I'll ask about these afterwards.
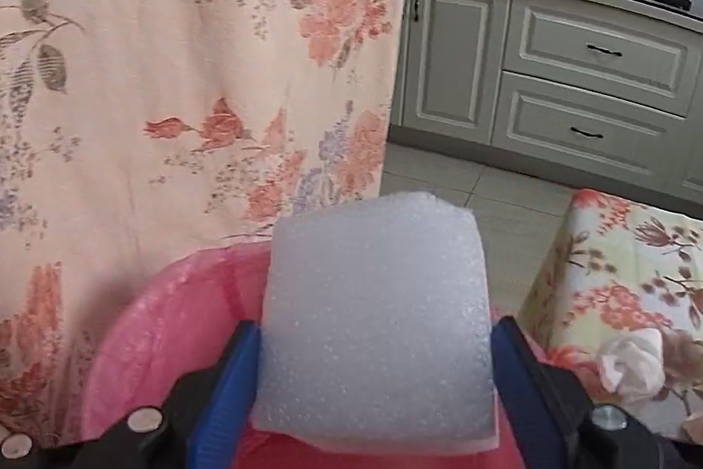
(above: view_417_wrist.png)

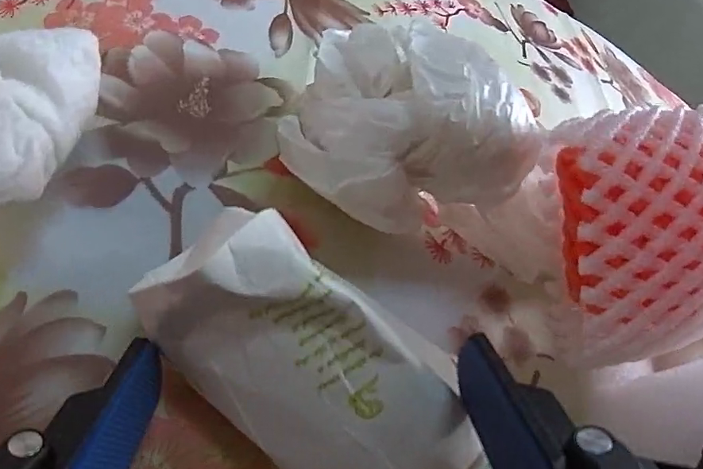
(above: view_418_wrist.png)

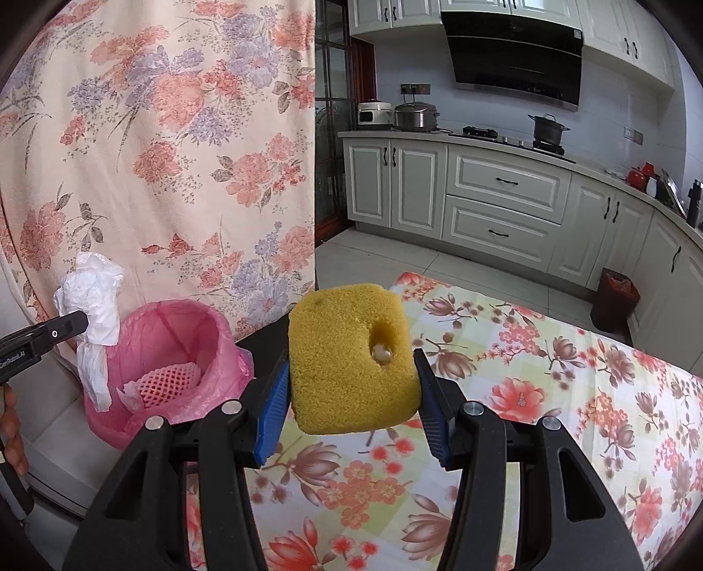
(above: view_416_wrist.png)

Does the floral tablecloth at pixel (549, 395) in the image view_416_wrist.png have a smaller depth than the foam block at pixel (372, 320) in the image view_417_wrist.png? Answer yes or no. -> no
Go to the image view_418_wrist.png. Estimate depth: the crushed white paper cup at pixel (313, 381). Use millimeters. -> 107 mm
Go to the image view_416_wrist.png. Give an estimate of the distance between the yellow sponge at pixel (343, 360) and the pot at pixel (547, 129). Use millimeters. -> 1818 mm
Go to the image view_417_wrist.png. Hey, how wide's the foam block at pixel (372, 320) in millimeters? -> 56 mm
